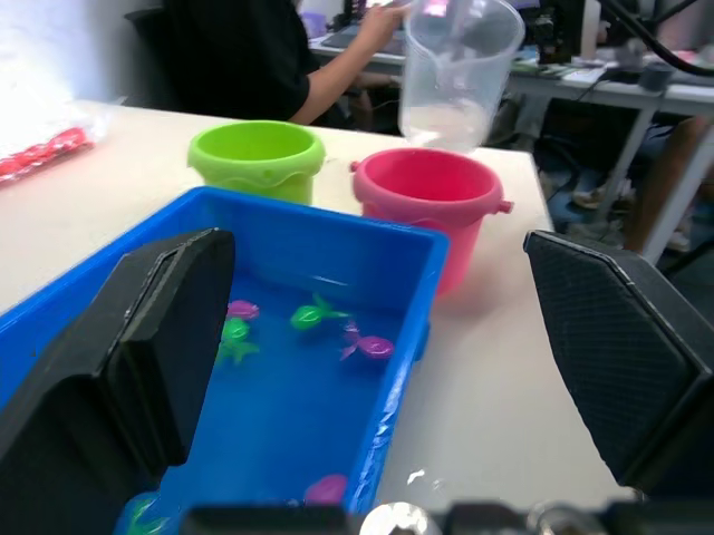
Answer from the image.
Quick one: pixel (441, 378) or pixel (582, 255), which is farther out from the camera? Return JSON. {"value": "pixel (441, 378)"}
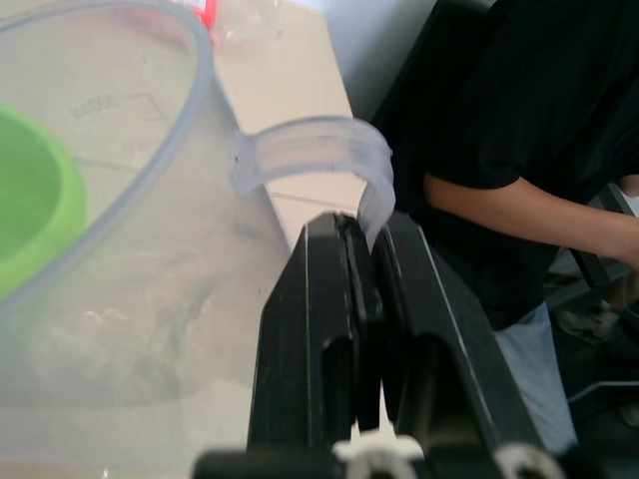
Quick one: pixel (387, 281) or pixel (607, 141), which is farther out from the camera? Return JSON. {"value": "pixel (607, 141)"}
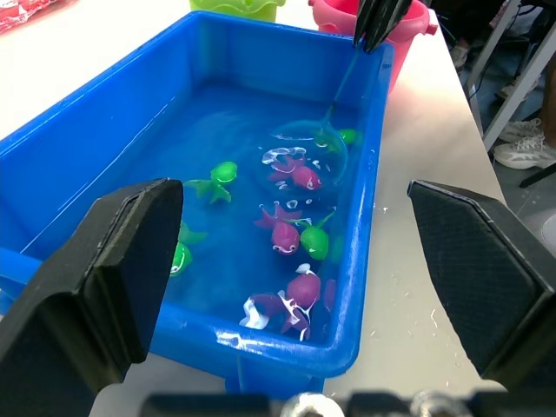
Quick one: pixel (192, 340) or pixel (195, 88), which is farther out from the camera? Return JSON. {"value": "pixel (195, 88)"}
